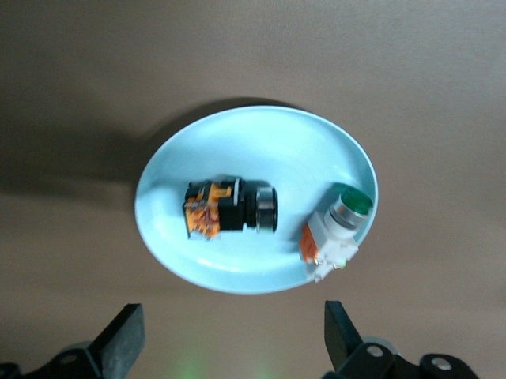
* **the orange switch seen at (228, 208) distance from fingertips:** 3 inches.
* **the light blue plate seen at (163, 236) distance from fingertips:** 5 inches.
